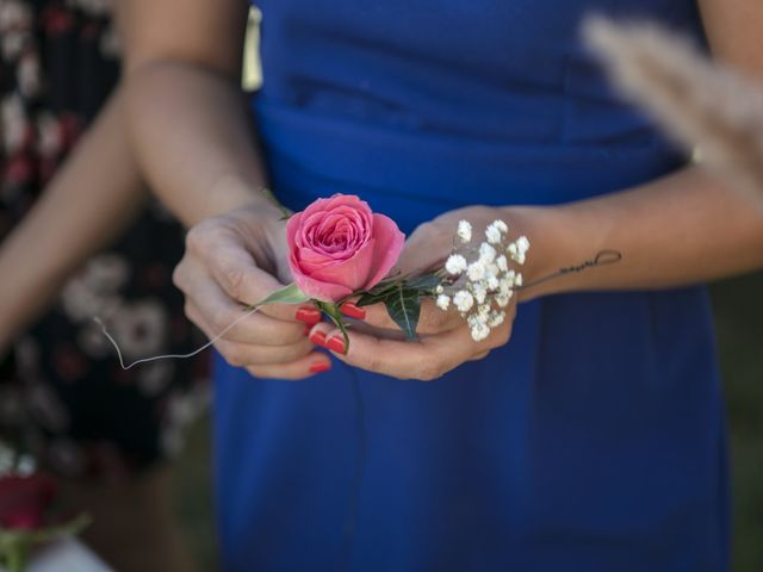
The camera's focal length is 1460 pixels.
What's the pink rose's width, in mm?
55

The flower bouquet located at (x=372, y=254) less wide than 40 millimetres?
No.

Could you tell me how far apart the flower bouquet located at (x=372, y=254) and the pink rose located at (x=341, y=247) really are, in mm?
19

